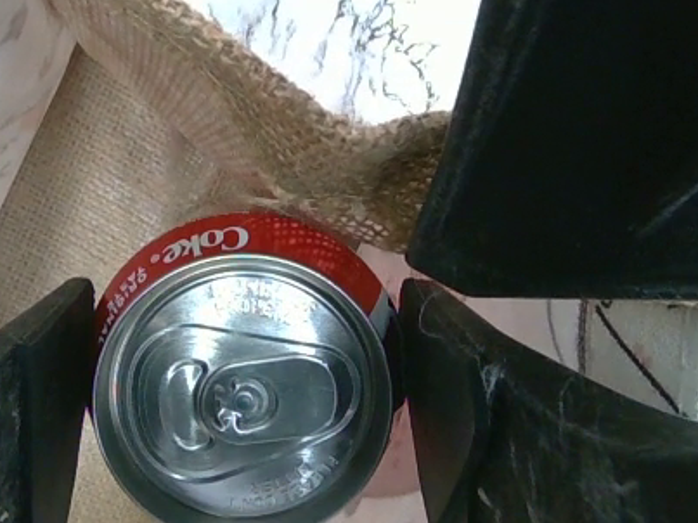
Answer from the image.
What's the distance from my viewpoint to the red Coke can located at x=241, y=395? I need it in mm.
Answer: The camera is 120 mm from the red Coke can located at x=241, y=395.
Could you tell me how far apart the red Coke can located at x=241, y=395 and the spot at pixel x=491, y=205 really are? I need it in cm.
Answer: About 5.9 cm.
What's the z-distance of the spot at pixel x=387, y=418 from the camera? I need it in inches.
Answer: It's 5.0 in away.
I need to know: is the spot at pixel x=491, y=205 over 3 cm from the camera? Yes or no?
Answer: yes
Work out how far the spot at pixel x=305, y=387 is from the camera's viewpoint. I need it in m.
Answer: I'd estimate 0.122 m.
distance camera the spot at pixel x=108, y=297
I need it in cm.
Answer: I'd say 12.6 cm.
